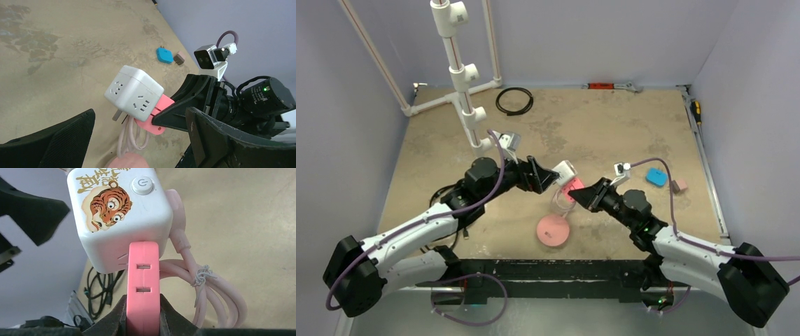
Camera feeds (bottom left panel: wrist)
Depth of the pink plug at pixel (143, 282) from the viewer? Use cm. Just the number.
10.8
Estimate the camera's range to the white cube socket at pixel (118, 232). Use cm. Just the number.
11.8
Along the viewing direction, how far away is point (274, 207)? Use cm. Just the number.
22.7
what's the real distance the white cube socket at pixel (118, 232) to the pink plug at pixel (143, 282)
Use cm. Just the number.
3.1
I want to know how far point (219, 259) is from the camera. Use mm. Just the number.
268
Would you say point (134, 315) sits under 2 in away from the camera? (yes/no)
No
